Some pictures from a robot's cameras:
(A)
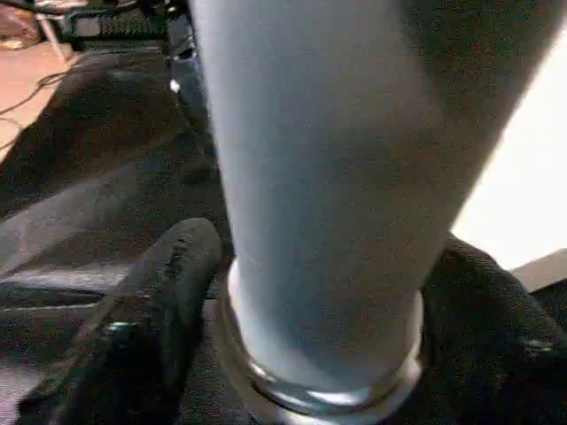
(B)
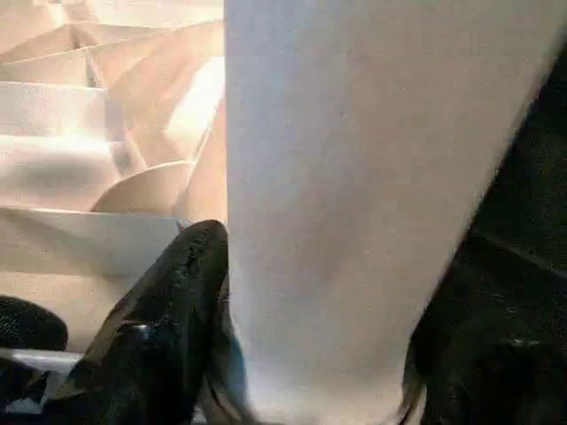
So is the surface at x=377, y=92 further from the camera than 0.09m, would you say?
no
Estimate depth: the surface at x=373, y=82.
I'd estimate 0.045m.
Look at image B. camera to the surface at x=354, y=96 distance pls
Roughly 0.046m.
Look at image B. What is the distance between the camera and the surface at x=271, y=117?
Approximately 0.049m.
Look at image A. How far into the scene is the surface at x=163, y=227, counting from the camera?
0.194m or so.
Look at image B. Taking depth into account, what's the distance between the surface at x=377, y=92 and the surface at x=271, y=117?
They're about 0.015m apart.
